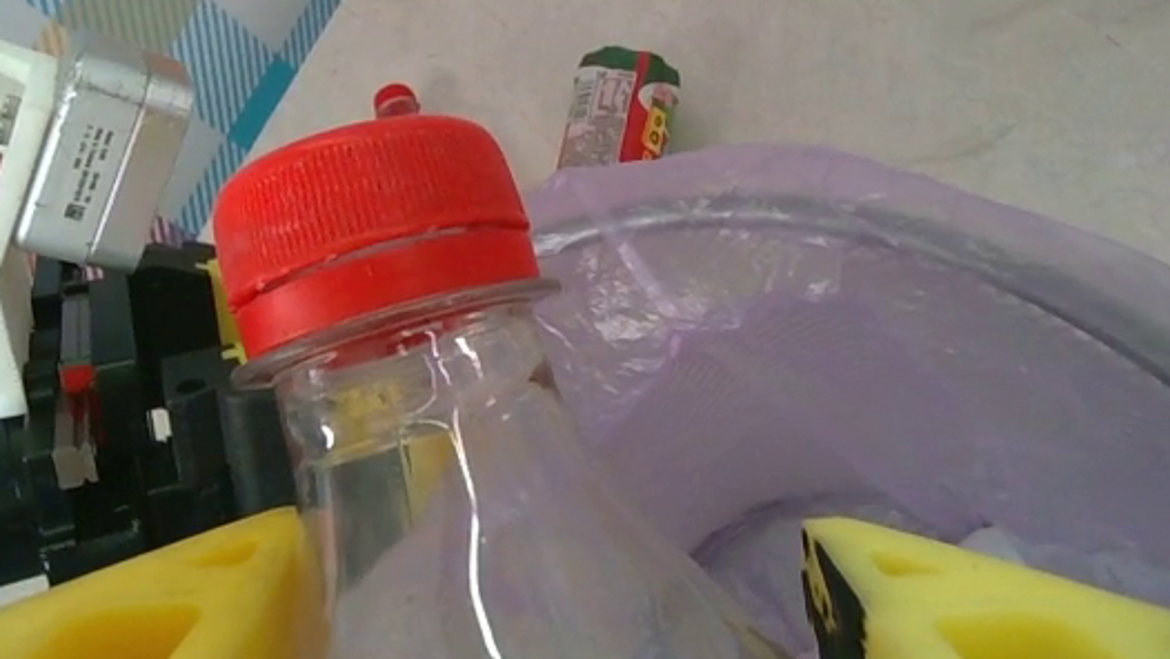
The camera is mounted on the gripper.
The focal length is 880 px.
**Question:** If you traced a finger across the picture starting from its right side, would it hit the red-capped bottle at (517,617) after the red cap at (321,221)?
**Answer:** no

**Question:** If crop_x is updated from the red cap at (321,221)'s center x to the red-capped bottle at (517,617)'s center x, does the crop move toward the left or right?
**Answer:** right

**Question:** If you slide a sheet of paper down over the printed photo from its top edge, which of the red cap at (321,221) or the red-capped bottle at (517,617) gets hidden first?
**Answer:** the red cap

